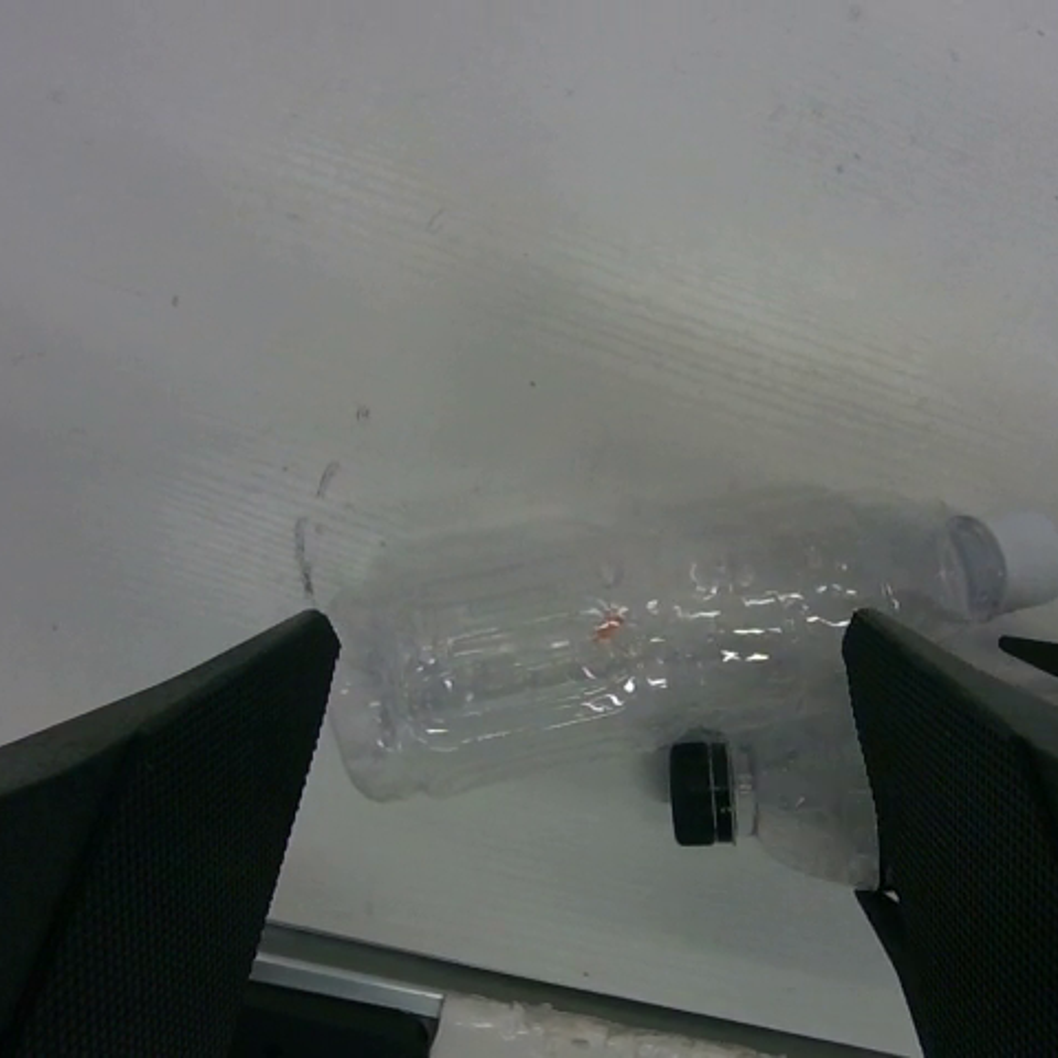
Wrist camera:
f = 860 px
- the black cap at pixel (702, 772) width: 1.9cm
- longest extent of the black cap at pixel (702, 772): 3.2cm
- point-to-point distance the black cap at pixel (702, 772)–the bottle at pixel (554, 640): 6.2cm
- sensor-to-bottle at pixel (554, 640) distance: 27.7cm
